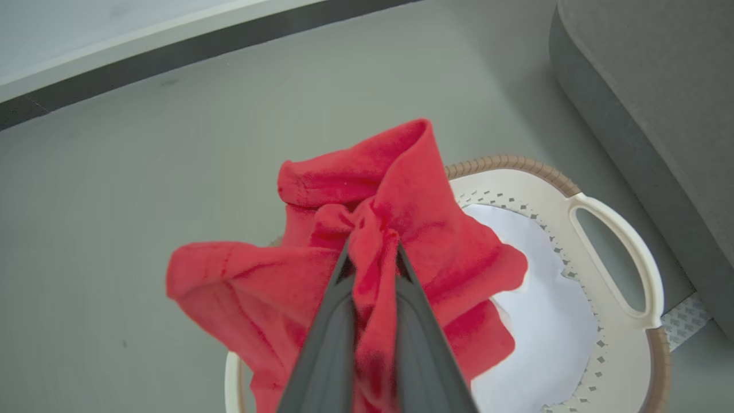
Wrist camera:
**Question:** What's nearer the camera in this picture, the floor at (x=144, y=172) or the surface at (x=363, y=53)?
**Answer:** the floor at (x=144, y=172)

